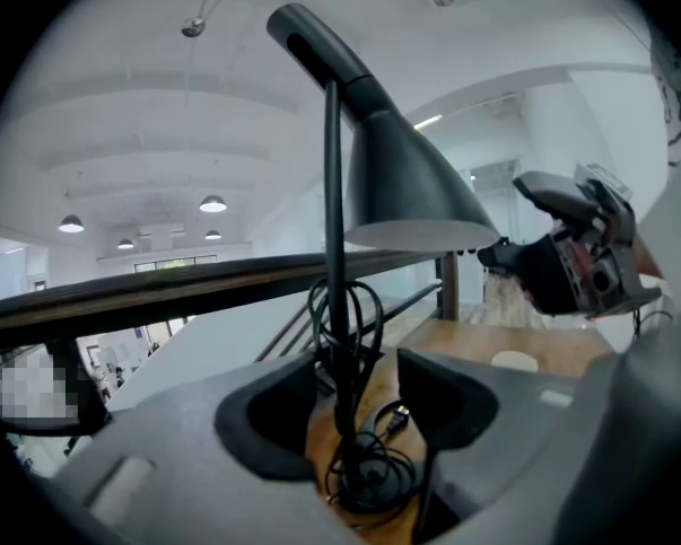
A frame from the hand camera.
### Camera distance of the thin stem near column 337, row 264, in m? Number only.
0.09

### Would the surface at column 297, row 160 be more than 3.4 m from the camera in this shot?
nope

### Guess how far the surface at column 385, row 281 is from the lens. Give it in m. Number only.
4.09

